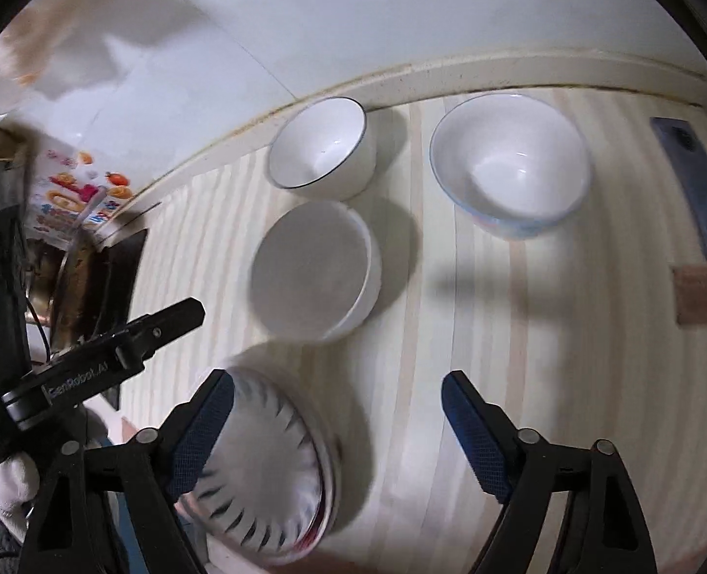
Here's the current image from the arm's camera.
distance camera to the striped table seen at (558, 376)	175 mm
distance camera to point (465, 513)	173 mm
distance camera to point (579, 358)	170 mm
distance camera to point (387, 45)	232 mm
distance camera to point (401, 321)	241 mm
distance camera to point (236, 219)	379 mm
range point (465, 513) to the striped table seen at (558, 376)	125 mm
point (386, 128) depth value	300 mm
